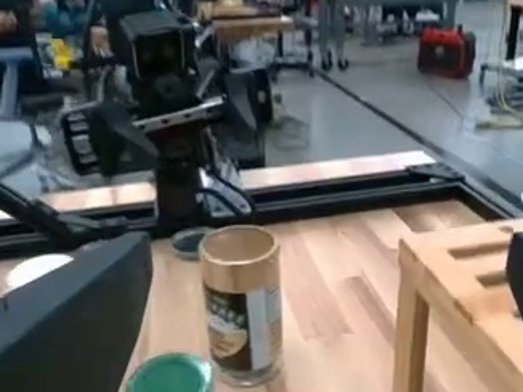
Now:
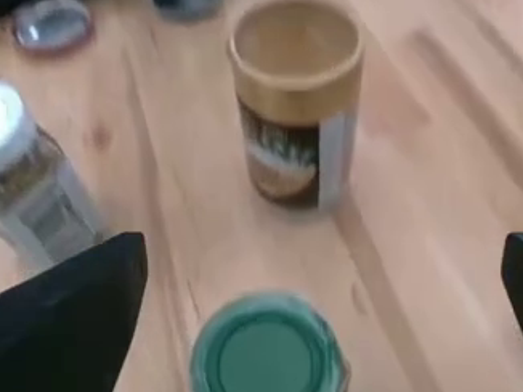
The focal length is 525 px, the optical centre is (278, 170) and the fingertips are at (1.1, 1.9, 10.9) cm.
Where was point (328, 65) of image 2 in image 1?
[254, 256]
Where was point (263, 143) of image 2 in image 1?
[214, 311]
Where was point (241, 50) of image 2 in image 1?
[207, 249]
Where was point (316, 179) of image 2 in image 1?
[248, 341]
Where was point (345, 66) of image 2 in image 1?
[263, 257]
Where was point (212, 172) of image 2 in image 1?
[186, 351]
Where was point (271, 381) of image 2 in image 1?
[169, 387]
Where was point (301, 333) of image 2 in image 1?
[190, 369]
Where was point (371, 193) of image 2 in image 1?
[297, 372]
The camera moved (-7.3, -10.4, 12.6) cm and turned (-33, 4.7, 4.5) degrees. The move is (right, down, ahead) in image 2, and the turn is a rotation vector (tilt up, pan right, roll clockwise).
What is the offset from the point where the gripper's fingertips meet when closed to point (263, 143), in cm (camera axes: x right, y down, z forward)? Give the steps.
In image 1: (214, 311)
Lens distortion: small
Corrected for the turn = (214, 311) rotated by (33, -4.7, -4.5) degrees = (167, 6)
Disparity in y = 6 − 143 = -137 px
Pixels from centre = 6 − 170 = -164 px
Depth = (focal length × move down − pixels from centre × move ahead) ÷ disparity = (525 × (-10.4) − (-164) × 12.6) ÷ (-137) = (-5460 − (-2066.4)) ÷ (-137) = -3393.6 ÷ (-137) = 24.8 cm
Right of the camera = (x − centre x) × depth ÷ focal length = (263 − 278) × 24.8 ÷ 525 = -0.7 cm
Down from the camera = (y − centre y) × depth ÷ focal length = (143 − 170) × 24.8 ÷ 525 = -1.3 cm
From the fingertips = (right, down, depth) − fingertips = (-0.7, -1.3, 24.8) − (1.1, 1.9, 10.9) = (-1.8, -3.2, 13.9) cm
Between the fingers? no
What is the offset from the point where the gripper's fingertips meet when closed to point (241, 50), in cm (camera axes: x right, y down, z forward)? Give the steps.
In image 1: (207, 249)
Lens distortion: small
Corrected for the turn = (207, 249) rotated by (33, -4.7, -4.5) degrees = (148, -62)
Disparity in y = -62 − 50 = -112 px
Pixels from centre = -62 − 170 = -232 px
Depth = (focal length × move down − pixels from centre × move ahead) ÷ disparity = (525 × (-10.4) − (-232) × 12.6) ÷ (-112) = (-5460 − (-2923.2)) ÷ (-112) = -2536.8 ÷ (-112) = 22.7 cm
Right of the camera = (x − centre x) × depth ÷ focal length = (241 − 278) × 22.7 ÷ 525 = -1.6 cm
Down from the camera = (y − centre y) × depth ÷ focal length = (50 − 170) × 22.7 ÷ 525 = -5.2 cm
From the fingertips = (right, down, depth) − fingertips = (-1.6, -5.2, 22.7) − (1.1, 1.9, 10.9) = (-2.7, -7.1, 11.8) cm
Between the fingers? no
